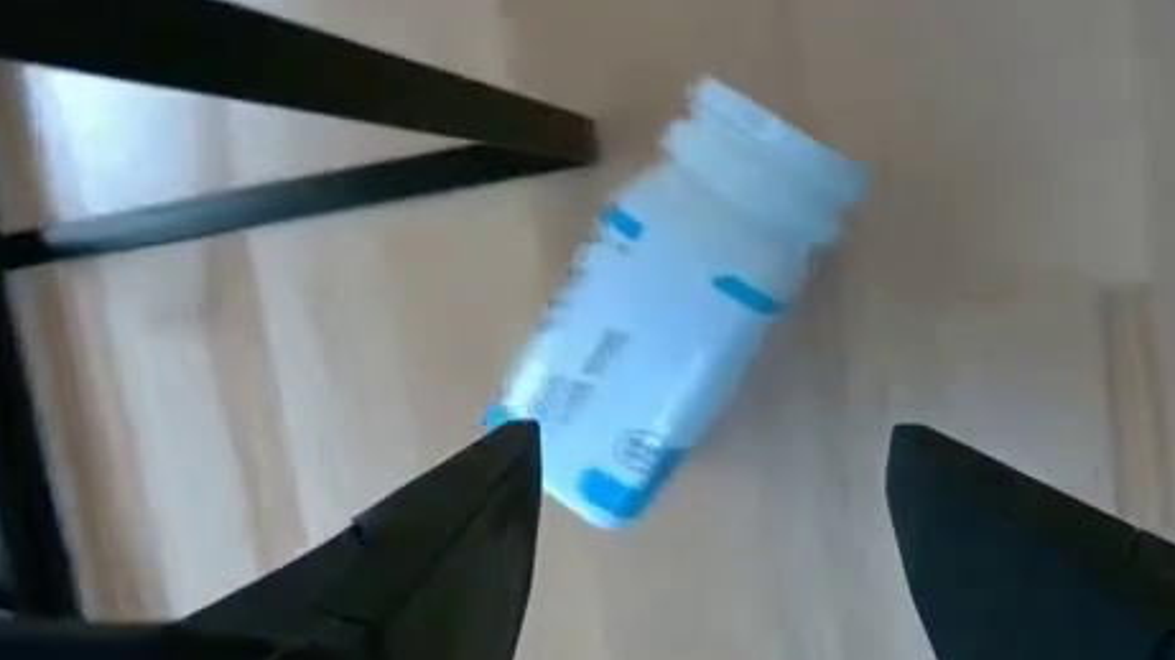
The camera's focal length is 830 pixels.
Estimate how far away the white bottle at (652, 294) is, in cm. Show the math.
Real span ≈ 3.7 cm
Edges: (584, 248), (751, 361)
Span in pixels = sqrt((751 - 584)^2 + (361 - 248)^2) = 202 px
Distance = focal length * real span / span in pixels = 830 * 3.7 / 202 = 15.2 cm
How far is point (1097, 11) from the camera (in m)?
0.166
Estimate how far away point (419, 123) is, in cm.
12.5
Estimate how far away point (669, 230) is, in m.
0.147
